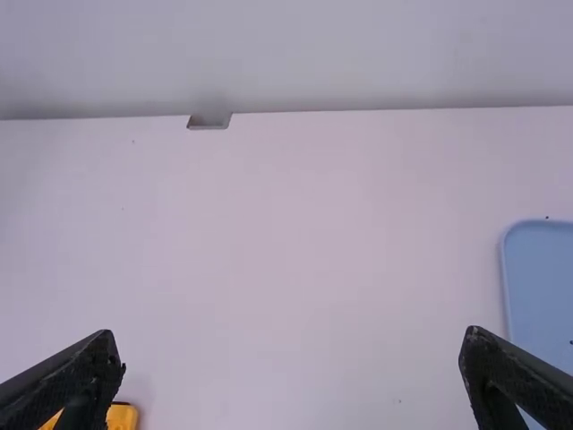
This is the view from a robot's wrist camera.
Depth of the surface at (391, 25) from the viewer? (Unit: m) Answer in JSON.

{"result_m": 0.396}

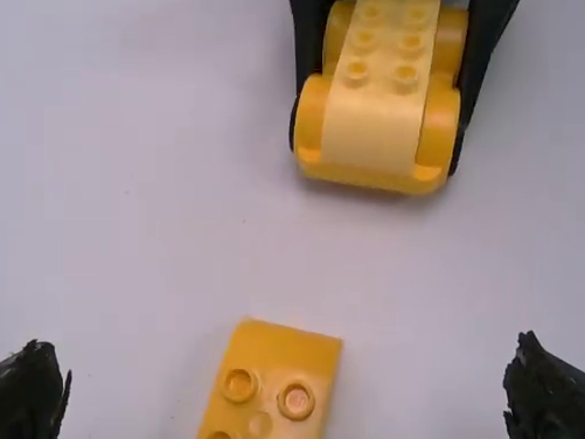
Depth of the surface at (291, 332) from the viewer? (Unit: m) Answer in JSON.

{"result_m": 0.135}

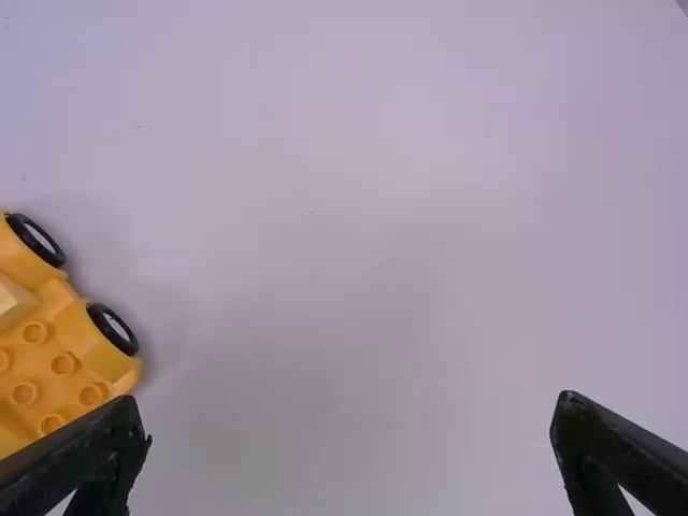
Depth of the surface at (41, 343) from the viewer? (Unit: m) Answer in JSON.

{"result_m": 0.159}

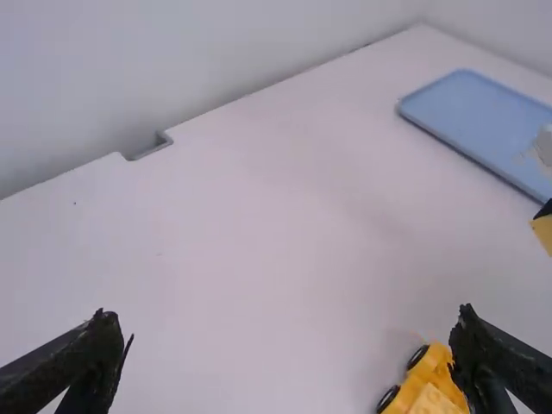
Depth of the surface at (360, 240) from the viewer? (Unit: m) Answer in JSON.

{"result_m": 0.385}

